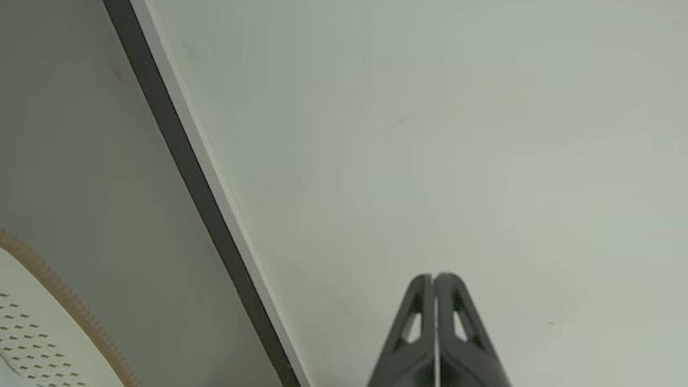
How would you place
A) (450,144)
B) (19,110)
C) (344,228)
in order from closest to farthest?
1. (19,110)
2. (450,144)
3. (344,228)

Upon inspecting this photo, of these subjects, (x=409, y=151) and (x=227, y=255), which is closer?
(x=409, y=151)

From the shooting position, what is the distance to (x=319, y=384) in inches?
36.71

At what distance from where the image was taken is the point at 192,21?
660mm

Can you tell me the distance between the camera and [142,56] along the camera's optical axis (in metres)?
0.692

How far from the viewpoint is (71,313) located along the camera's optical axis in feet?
1.286

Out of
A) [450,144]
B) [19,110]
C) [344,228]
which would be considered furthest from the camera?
[344,228]

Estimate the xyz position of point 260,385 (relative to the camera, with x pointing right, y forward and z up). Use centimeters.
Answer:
(-17.7, 88.6, -40.6)

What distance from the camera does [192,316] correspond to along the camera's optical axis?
0.741m

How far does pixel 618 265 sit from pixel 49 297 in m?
0.749

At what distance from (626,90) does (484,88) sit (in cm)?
19.4

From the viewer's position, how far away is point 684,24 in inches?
19.18

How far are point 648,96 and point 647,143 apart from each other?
2.64 inches

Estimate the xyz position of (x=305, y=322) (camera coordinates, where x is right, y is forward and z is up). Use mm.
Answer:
(-79, 858, -262)

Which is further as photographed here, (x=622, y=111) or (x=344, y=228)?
(x=344, y=228)

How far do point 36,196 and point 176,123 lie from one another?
233 mm

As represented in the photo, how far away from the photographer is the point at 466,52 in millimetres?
577

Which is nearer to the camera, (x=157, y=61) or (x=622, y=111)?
(x=622, y=111)

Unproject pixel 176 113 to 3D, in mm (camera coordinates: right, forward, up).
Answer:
(-250, 718, 118)

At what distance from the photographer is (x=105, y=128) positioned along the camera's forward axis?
25.43 inches

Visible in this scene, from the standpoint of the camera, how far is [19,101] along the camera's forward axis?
543mm

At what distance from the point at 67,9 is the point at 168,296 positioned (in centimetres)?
40.5

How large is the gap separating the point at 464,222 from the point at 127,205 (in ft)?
1.641
